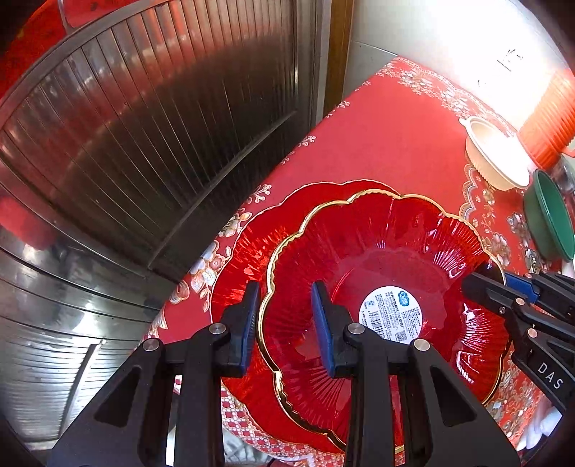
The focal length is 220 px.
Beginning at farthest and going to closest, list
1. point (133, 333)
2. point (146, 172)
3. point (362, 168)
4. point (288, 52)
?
point (133, 333) → point (288, 52) → point (146, 172) → point (362, 168)

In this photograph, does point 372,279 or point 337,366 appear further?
point 372,279

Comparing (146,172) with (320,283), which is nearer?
(320,283)

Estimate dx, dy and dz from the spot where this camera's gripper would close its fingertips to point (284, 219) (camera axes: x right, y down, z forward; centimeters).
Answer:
(0.0, -4.6, 2.4)

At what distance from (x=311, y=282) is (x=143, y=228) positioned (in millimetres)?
369

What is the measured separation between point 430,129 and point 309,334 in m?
0.345

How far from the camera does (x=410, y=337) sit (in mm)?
114

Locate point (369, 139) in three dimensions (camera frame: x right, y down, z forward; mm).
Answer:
(109, -123, 251)

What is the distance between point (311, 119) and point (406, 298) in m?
0.739

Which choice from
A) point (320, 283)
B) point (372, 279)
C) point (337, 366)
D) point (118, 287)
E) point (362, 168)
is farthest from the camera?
point (118, 287)

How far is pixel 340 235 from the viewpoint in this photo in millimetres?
139

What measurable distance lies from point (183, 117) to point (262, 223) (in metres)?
0.294

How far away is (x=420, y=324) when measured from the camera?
0.119 metres

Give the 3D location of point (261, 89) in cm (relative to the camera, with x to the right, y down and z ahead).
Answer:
(-5.4, -33.4, 42.7)

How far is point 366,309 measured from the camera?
4.92 inches

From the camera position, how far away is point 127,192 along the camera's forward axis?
0.953ft

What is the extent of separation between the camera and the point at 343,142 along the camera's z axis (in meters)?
0.248

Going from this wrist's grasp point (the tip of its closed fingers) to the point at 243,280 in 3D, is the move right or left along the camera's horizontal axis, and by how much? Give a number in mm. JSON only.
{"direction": "left", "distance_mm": 26}

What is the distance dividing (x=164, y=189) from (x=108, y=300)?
0.255 meters

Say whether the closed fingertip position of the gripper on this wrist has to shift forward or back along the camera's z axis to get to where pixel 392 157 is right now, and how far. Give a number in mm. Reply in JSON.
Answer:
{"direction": "forward", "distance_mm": 109}

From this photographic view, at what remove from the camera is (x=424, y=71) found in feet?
1.236

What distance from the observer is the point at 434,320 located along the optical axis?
121 mm

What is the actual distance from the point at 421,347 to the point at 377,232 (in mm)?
92

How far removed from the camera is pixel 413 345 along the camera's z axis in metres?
0.064

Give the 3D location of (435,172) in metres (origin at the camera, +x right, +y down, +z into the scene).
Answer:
(0.194, -0.081, 0.231)

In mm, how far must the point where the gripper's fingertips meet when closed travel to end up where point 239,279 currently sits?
31
